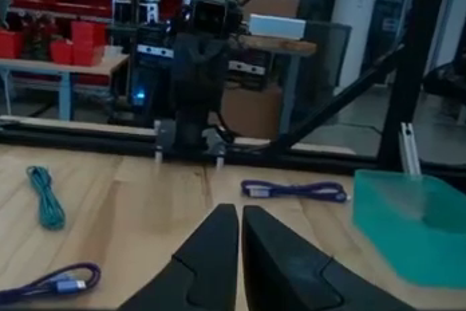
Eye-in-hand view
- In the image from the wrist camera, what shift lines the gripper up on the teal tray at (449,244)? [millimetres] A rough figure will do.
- right: 238 mm, then down: 183 mm
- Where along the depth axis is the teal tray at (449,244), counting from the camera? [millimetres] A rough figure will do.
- 443 mm
